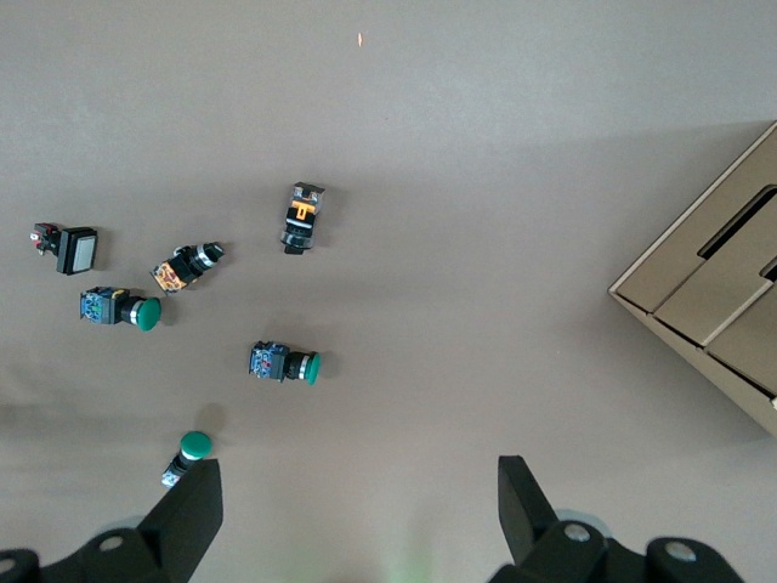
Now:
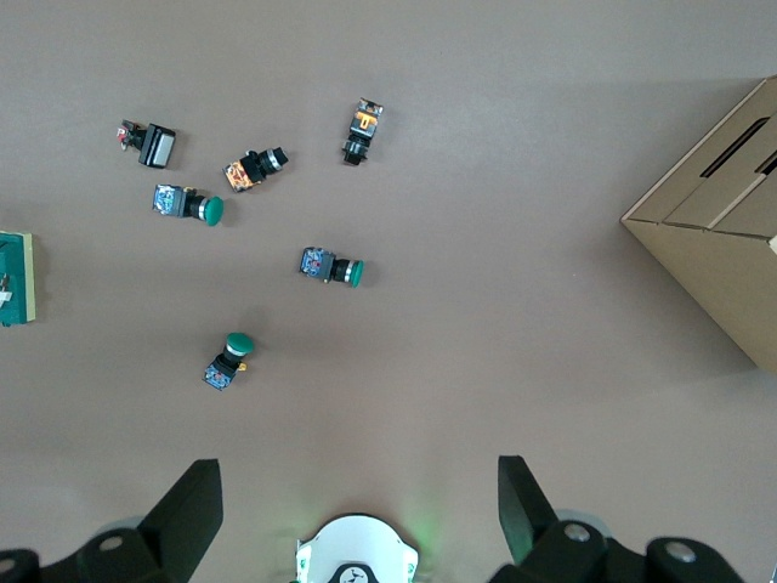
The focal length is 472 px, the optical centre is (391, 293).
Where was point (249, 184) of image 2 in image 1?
[182, 284]
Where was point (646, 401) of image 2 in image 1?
[645, 474]
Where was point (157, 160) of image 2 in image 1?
[77, 267]
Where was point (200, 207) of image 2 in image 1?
[132, 312]
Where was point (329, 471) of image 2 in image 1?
[308, 558]
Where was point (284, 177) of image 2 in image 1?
[222, 270]
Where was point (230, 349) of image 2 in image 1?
[185, 454]
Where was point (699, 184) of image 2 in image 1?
[696, 266]
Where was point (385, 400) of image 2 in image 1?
[359, 488]
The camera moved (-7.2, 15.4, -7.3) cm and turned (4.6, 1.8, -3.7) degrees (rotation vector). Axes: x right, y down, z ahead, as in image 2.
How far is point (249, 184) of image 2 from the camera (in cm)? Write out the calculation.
Same point in image 1: (182, 284)
Lens distortion: small
Without the rotation = (182, 284) rotated by (-4.6, -1.8, 3.7) degrees = (164, 308)
Disparity in y = 308 - 184 = 124 px
Pixels from centre = 308 - 293 = 15 px
Depth = (focal length * move down - pixels from centre * move ahead) / disparity = (472 * 15.4 - 15 * (-7.3)) / 124 = (7268.8 - (-109.5)) / 124 = 7378.3 / 124 = 59.5 cm
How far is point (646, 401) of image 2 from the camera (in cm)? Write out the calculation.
Same point in image 1: (645, 474)
Lens distortion: small
Without the rotation = (645, 474) rotated by (-4.6, -1.8, 3.7) degrees = (621, 532)
Disparity in y = 532 - 401 = 131 px
Pixels from centre = 532 - 293 = 239 px
Depth = (focal length * move down - pixels from centre * move ahead) / disparity = (472 * 15.4 - 239 * (-7.3)) / 131 = (7268.8 - (-1744.7)) / 131 = 9013.5 / 131 = 68.8 cm
